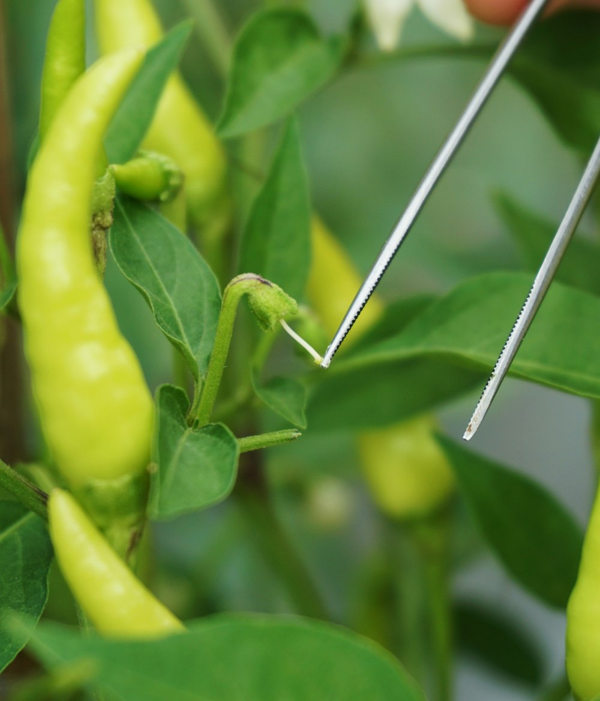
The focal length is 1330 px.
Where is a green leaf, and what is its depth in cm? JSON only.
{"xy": [168, 280], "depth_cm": 17.6}
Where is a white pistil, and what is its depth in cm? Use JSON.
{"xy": [302, 342], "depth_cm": 16.6}
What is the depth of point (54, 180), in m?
0.157
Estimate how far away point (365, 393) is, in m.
0.244
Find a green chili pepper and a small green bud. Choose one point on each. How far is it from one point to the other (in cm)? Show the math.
Green chili pepper: at (77, 294), depth ≈ 15.8 cm
Small green bud: at (149, 177), depth ≈ 18.1 cm
Gap in the image plane ≈ 1.8 cm
Depth gap = 18.1 − 15.8 = 2.3 cm
Straight-line distance = √(gap in the image plane² + depth gap²) = √(1.8² + 2.3²) = 2.9 cm
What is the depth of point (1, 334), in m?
0.215
